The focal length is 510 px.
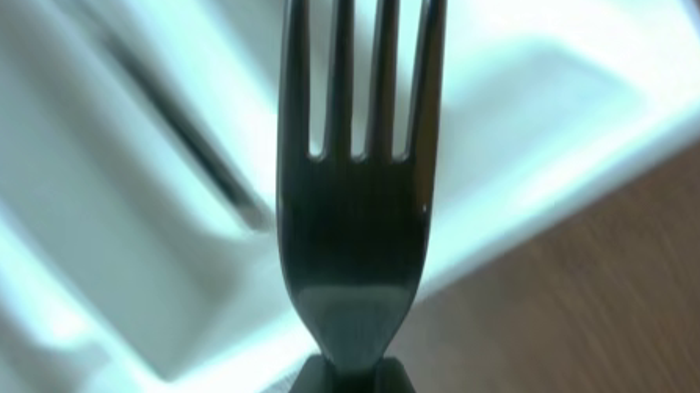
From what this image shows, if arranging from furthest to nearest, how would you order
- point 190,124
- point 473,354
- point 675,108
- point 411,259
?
point 473,354 → point 190,124 → point 675,108 → point 411,259

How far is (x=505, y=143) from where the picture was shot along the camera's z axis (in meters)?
0.182

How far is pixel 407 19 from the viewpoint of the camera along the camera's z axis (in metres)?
0.196

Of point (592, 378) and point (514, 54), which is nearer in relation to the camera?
point (514, 54)

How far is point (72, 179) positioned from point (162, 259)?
0.163 ft

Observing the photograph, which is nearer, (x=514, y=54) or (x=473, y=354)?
(x=514, y=54)

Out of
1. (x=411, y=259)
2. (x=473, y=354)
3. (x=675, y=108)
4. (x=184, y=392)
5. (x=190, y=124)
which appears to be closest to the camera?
(x=411, y=259)

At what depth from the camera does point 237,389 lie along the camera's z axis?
18.9cm

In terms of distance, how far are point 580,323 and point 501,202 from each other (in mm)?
97

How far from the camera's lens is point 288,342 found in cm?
18.2

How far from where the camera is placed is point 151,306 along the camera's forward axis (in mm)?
209

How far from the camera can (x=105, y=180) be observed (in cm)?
21.8

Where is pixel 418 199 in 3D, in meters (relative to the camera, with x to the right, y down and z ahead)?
(0.012, 0.001, 0.089)

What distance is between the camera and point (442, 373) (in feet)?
0.784

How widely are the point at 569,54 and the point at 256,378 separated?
0.543ft

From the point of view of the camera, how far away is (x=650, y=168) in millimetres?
208

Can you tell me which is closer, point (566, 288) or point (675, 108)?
point (675, 108)

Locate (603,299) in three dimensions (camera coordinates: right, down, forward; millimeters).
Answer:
(112, 46, 224)

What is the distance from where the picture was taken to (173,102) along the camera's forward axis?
8.32 inches

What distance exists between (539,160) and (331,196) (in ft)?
0.348

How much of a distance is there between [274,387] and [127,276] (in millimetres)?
89

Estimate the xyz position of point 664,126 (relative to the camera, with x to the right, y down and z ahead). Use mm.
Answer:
(98, -22, 157)

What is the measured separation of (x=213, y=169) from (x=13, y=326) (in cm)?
13.1
